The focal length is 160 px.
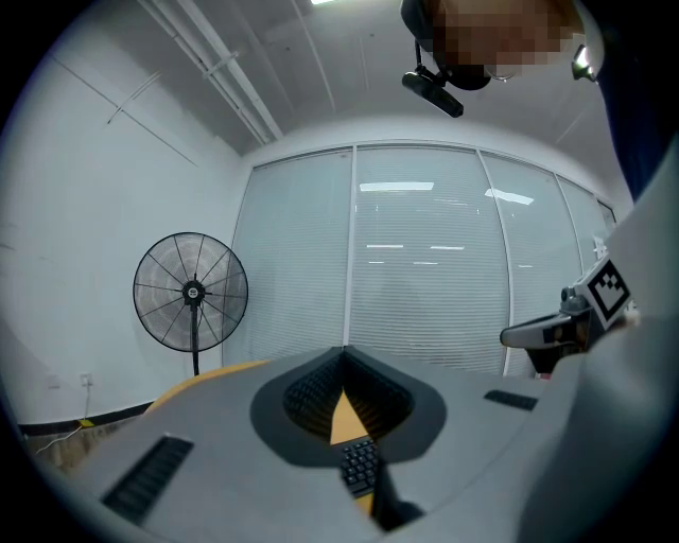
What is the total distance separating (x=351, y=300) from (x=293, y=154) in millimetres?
1377

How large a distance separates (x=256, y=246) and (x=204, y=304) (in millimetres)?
577

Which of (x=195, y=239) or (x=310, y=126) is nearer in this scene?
(x=195, y=239)

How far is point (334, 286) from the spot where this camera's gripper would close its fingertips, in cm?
89.9

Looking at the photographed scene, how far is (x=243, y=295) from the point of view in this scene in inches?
40.56

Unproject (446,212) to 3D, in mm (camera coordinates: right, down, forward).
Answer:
(704, -400, 924)

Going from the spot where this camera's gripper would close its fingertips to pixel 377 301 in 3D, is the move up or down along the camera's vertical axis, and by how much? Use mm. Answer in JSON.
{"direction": "down", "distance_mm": 125}

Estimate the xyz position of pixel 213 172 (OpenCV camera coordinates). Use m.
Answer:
(-1.170, -0.922, 1.099)

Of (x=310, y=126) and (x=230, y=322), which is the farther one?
(x=310, y=126)

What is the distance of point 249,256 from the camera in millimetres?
1179

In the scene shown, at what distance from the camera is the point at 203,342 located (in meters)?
0.81

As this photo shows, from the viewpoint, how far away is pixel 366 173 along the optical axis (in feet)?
3.57

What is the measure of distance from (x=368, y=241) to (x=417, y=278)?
38.2 centimetres

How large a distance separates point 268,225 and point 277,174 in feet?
1.71

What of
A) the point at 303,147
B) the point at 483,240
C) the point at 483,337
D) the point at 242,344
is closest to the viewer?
the point at 483,337

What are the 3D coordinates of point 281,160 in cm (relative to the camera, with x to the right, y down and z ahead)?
(-55.9, -105.5, 128.0)

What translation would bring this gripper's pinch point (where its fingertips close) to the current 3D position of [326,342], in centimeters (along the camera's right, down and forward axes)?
(-10.1, 38.8, 84.9)

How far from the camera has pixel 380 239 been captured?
39.14 inches

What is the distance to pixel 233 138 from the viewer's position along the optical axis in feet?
4.07

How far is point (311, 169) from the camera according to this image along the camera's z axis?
3.929 ft

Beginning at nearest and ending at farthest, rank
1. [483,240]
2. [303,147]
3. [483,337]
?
[483,337] → [483,240] → [303,147]

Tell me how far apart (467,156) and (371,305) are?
1438 millimetres

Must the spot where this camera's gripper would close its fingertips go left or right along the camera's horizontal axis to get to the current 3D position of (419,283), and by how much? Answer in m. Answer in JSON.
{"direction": "right", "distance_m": 0.464}

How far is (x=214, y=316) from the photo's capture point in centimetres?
89.4

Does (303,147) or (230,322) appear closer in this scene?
(230,322)

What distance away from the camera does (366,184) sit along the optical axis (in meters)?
1.07

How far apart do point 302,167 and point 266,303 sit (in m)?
1.17
